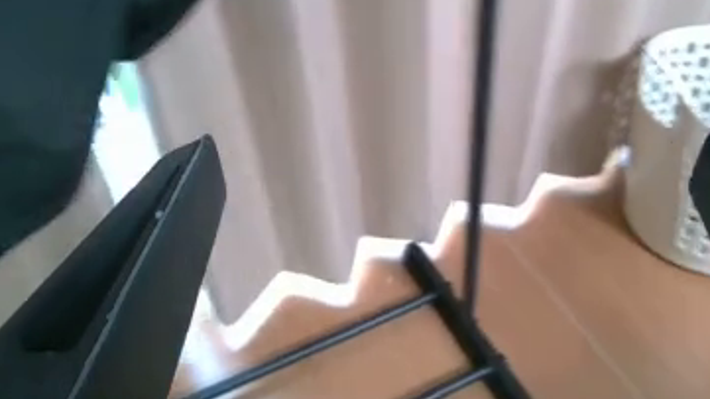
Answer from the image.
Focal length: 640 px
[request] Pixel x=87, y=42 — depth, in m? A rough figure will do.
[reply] 0.47 m.
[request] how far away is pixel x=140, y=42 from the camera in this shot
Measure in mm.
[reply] 620 mm.
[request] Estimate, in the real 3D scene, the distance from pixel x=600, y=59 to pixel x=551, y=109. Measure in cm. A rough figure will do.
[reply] 12 cm.
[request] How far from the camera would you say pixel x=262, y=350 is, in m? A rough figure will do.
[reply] 1.10 m.
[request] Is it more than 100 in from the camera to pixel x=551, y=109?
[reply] No.
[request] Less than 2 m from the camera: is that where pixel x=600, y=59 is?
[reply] Yes.
